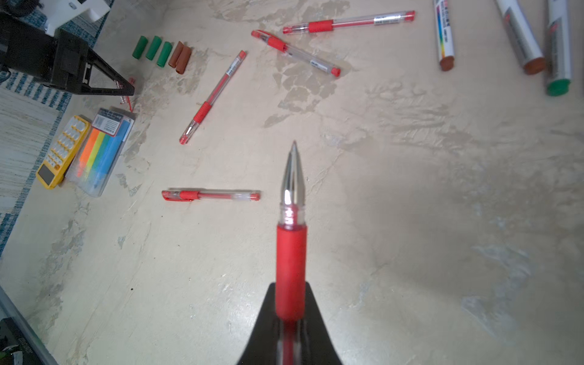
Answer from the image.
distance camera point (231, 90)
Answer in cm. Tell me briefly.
Its depth is about 29 cm.
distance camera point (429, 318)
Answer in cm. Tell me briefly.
Its depth is about 15 cm.
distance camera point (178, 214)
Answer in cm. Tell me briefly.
Its depth is about 27 cm.
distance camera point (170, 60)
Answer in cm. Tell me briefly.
Its depth is about 35 cm.
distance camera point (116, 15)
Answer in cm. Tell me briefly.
Its depth is about 51 cm.
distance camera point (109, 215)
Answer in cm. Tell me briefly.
Its depth is about 33 cm.
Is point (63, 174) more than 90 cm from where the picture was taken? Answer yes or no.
No.
